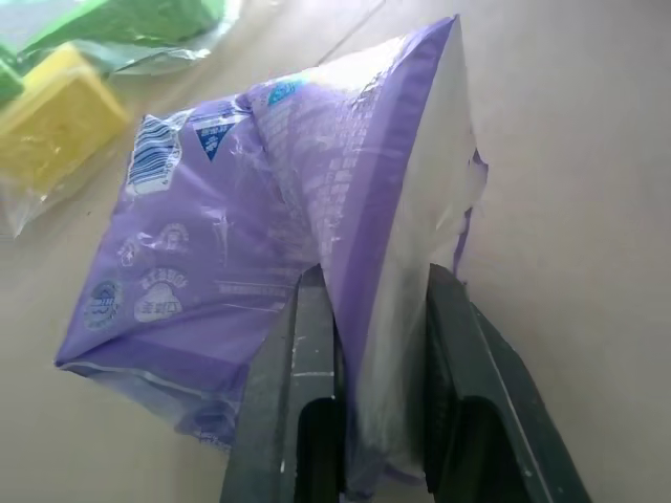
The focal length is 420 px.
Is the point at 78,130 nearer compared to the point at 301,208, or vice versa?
the point at 301,208

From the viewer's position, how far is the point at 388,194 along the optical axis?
0.223 feet

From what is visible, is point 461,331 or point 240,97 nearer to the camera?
point 461,331

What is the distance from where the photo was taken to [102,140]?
327mm

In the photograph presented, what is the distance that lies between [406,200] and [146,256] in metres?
0.083

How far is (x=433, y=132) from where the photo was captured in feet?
0.251

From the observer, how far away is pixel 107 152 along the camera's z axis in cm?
32.5

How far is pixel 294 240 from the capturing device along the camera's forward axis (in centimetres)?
11.1

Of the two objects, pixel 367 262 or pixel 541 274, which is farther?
pixel 541 274

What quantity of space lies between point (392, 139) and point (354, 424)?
47 mm

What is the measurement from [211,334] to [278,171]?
0.151 feet

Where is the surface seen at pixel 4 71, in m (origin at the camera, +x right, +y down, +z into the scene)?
(-0.237, -0.130, 0.292)

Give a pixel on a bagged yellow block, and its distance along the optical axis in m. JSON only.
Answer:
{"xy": [51, 126], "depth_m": 0.302}

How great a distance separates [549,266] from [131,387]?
0.125 metres

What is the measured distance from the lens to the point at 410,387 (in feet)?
0.222

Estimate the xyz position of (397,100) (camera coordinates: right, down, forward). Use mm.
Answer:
(11, -28, 76)

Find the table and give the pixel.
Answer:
(567, 156)

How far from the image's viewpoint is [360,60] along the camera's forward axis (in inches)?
3.91

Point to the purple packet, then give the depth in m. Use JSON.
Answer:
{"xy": [261, 261], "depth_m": 0.111}

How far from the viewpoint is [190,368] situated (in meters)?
0.102
